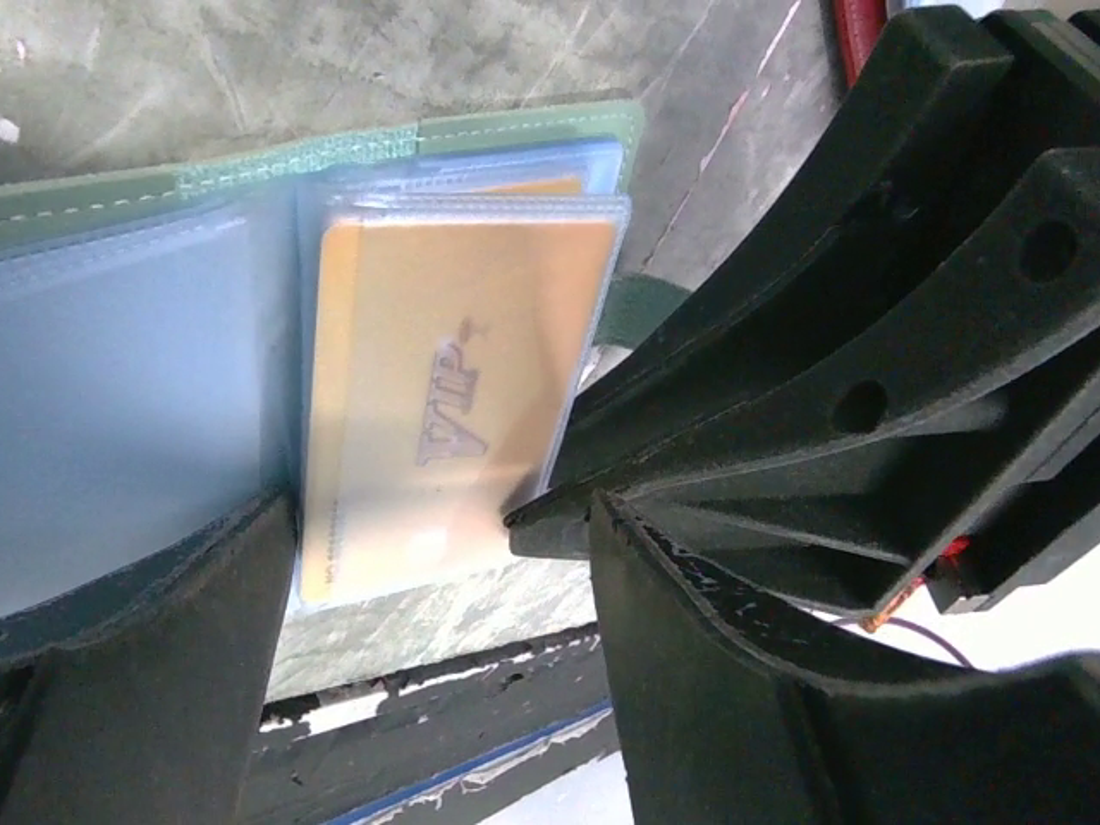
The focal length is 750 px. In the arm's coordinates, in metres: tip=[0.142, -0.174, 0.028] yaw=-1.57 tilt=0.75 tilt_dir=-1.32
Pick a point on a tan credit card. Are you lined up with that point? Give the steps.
Tan credit card: pixel (458, 293)
Where the gripper would land, going straight down: (424, 491)
Error right in the image: about 0.008 m
Error up in the image: about 0.044 m
Image right, in the arm's axes = (cos(yaw), sin(yaw)) = (cos(-1.57), sin(-1.57)) = (0.001, -1.000)
Image up, in the arm's axes = (-sin(yaw), cos(yaw)) = (1.000, 0.001)
Move = error right * image right + error up * image up = 0.008 * (0.001, -1.000) + 0.044 * (1.000, 0.001) = (0.044, -0.008) m
Goal = tip + move = (0.142, -0.174) + (0.044, -0.008) = (0.186, -0.182) m
Length of the move = sqrt(0.044^2 + (-0.008)^2) = 0.045 m
Lined up (within 0.02 m)? 0.045 >= 0.02, so no
